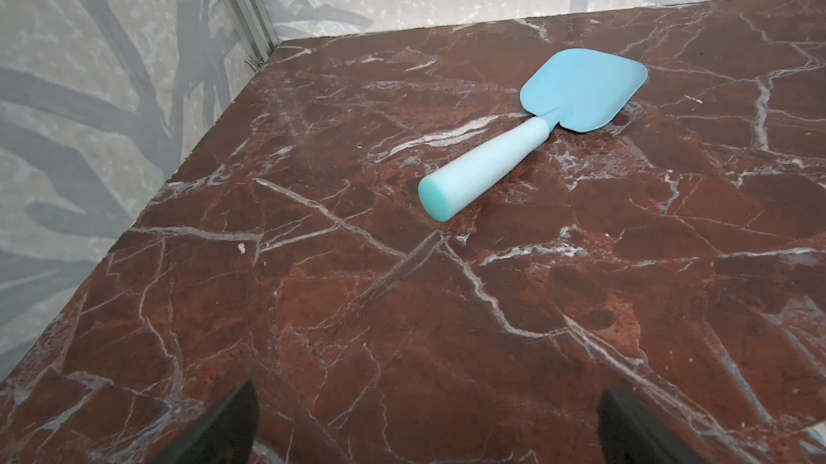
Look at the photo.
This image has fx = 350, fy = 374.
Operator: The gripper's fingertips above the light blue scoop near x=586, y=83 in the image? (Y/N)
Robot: N
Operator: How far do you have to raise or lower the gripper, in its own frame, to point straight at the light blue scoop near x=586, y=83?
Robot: up by 48 mm
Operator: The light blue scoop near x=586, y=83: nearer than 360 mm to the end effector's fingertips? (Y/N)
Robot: Y
